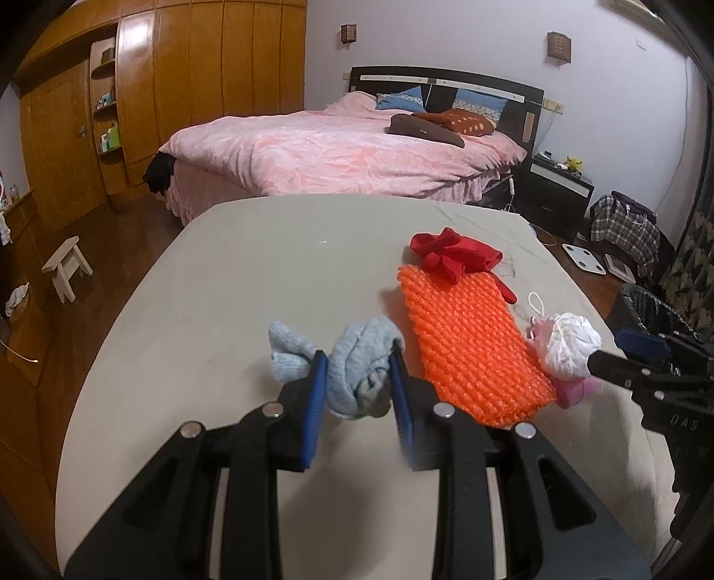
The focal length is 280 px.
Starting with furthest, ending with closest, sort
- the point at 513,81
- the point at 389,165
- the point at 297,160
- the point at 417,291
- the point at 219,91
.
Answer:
the point at 219,91
the point at 513,81
the point at 389,165
the point at 297,160
the point at 417,291

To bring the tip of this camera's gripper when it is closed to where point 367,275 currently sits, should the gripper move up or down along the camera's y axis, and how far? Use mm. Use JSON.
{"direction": "up", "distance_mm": 52}

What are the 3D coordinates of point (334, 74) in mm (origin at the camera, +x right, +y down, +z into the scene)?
(-286, -2601, 2485)

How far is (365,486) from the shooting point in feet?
0.432

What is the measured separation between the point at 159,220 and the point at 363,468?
2.230m

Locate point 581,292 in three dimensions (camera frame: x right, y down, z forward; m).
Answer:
(0.301, -0.001, 0.281)

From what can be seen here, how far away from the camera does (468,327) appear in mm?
195

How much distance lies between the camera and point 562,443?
0.140m

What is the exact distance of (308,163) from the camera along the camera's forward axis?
1.889ft

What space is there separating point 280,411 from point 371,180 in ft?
2.083

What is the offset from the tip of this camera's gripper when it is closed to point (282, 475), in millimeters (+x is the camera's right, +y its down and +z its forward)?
(-45, 74, 3)

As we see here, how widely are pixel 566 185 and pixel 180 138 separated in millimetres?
2365

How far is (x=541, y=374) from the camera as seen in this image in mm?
162

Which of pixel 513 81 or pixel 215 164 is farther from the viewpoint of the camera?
pixel 513 81

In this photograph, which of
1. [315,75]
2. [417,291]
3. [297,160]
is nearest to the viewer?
[417,291]

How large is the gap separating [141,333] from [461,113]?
6.737 ft

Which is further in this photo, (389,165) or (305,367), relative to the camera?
(389,165)

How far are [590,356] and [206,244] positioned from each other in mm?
427

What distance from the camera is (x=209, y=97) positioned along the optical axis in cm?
204.6

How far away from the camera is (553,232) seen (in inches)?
62.46

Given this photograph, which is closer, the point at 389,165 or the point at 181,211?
the point at 389,165

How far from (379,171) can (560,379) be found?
62.8 centimetres

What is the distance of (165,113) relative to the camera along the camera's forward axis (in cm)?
177.8

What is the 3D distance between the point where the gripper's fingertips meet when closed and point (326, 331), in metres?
0.097

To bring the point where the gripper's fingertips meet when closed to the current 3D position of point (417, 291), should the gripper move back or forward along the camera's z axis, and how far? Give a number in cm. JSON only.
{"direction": "forward", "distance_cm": 8.9}

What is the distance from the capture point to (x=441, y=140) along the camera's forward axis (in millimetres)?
963

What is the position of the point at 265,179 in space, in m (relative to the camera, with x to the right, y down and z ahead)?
(-0.209, -0.255, 0.554)
